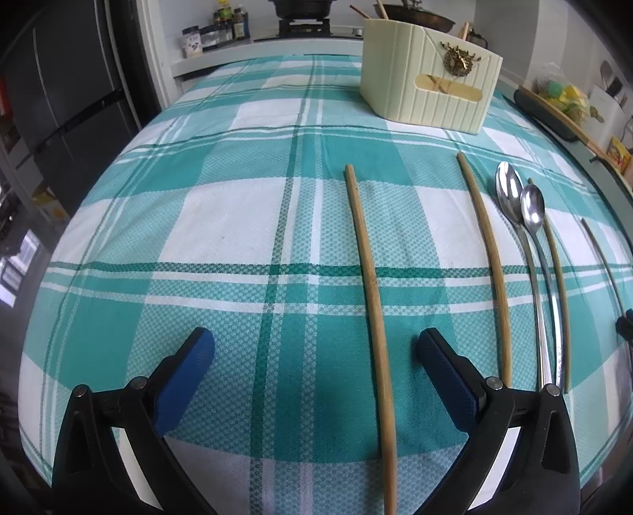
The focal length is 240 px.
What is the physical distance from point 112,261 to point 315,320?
0.492 feet

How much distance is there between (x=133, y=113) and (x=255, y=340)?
83.7cm

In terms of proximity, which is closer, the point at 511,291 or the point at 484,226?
the point at 511,291

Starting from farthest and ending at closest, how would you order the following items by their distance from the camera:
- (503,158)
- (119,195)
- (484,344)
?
(503,158) → (119,195) → (484,344)

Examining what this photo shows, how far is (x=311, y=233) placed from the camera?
141 millimetres

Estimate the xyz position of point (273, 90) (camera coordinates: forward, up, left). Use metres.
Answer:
(0.300, 0.260, 0.063)

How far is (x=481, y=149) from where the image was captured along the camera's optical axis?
0.217 metres

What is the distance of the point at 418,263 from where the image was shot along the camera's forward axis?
130mm

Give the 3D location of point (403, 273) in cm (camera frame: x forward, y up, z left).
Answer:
(12.6, -0.6, -4.8)

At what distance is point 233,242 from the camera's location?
0.139 meters

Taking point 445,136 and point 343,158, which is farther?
point 445,136

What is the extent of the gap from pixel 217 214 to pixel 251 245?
0.039m

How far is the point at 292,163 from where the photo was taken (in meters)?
0.181

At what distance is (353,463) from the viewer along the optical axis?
74mm

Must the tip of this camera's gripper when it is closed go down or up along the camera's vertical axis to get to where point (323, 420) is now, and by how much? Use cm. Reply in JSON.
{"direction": "down", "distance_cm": 3.1}

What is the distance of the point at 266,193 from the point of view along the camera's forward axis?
6.36 inches

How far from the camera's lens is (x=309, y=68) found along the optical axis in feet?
1.275

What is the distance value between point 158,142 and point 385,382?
12.81 inches

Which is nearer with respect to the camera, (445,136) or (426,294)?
(426,294)

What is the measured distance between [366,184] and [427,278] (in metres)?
0.081

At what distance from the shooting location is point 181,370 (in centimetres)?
7.4

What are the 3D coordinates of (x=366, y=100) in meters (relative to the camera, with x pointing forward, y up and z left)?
(0.266, 0.212, -0.068)

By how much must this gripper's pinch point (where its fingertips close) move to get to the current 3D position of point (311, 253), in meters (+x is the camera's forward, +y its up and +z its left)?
(0.003, 0.040, 0.001)

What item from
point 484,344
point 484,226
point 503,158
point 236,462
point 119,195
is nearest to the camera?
point 236,462

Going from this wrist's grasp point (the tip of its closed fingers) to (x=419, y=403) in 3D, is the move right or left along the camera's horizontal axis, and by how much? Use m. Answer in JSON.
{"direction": "right", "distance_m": 0.047}

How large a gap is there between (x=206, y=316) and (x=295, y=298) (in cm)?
4.6

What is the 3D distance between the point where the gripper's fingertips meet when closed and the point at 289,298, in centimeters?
2.4
